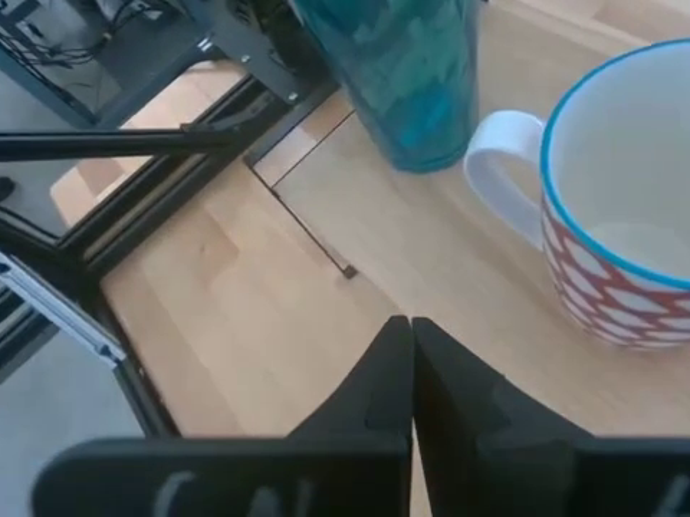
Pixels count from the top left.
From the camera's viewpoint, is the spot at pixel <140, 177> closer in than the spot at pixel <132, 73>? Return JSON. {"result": true}
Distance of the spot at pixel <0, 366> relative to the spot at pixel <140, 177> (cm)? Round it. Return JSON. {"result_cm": 25}
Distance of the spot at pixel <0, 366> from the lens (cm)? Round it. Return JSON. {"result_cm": 52}
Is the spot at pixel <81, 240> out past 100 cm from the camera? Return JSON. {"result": false}
